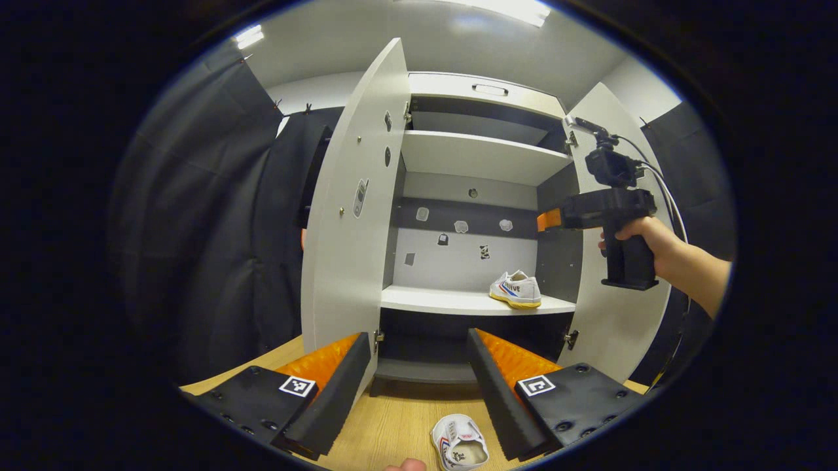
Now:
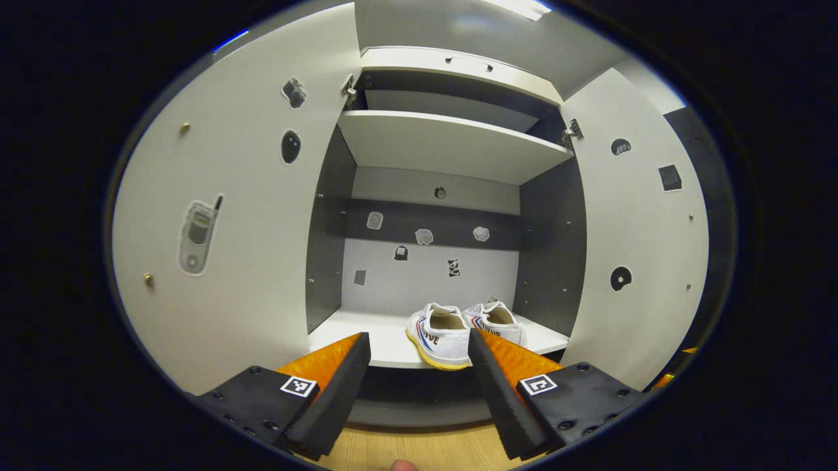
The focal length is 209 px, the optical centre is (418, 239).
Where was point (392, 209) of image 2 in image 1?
[435, 205]
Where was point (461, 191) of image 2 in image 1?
[489, 192]
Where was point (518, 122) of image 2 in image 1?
[531, 135]
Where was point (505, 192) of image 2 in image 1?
[525, 192]
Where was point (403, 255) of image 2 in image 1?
[445, 241]
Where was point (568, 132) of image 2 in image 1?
[568, 142]
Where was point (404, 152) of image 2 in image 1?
[446, 161]
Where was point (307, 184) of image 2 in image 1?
[389, 181]
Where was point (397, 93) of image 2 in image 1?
[437, 114]
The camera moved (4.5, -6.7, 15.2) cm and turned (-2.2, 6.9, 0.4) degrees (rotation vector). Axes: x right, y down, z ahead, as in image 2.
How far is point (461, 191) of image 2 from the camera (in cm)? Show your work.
In image 1: (489, 192)
Lens distortion: too large to triangulate
Depth by eye ~ 57.5 cm
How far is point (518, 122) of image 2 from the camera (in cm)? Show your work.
In image 1: (531, 135)
Lens distortion: too large to triangulate
Depth by eye ~ 47.0 cm
